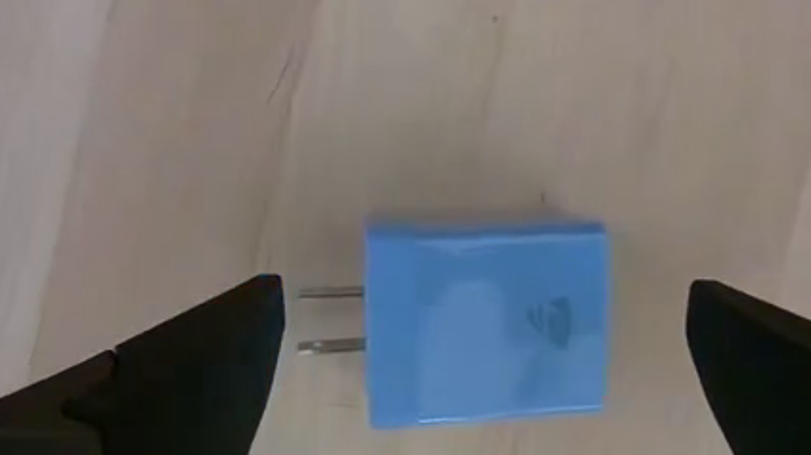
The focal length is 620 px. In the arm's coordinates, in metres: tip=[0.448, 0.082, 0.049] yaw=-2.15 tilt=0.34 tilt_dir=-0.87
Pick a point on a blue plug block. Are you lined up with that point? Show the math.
Blue plug block: pixel (486, 320)
Spot straight below the gripper: (458, 279)
Gap right in the picture ≈ 0.006 m
Gap up in the picture ≈ -0.009 m
Picture right, in the arm's axes = (cos(yaw), sin(yaw)) = (cos(-2.15), sin(-2.15)) = (-0.547, -0.837)
Picture up, in the arm's axes = (-sin(yaw), cos(yaw)) = (0.837, -0.547)
Move = gap right * picture right + gap up * picture up = 0.006 * (-0.547, -0.837) + (-0.009) * (0.837, -0.547) = (-0.011, 0.000) m
New position = tip + move = (0.448, 0.082) + (-0.011, 0.000) = (0.437, 0.082) m
Distance to move = sqrt((-0.011)^2 + 0.000^2) = 0.011 m
Lined up (within 0.02 m)? 0.011 < 0.02, so yes
